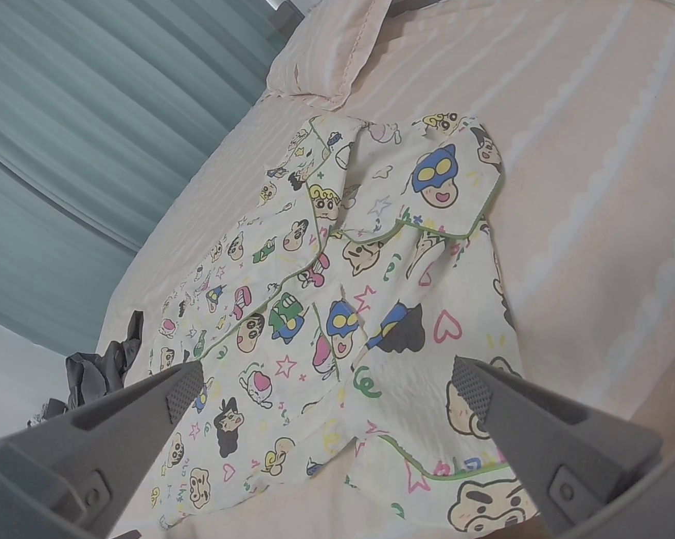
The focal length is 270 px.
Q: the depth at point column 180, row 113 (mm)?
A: Estimated at 1183mm.
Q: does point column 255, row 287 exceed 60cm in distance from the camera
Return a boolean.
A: False
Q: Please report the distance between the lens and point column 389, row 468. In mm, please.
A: It's 149mm away.
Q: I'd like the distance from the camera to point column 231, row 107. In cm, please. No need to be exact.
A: Depth: 130cm.
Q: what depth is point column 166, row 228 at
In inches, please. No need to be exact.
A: Roughly 39in from the viewpoint.
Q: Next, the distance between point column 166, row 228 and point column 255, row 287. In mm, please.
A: They're about 923mm apart.
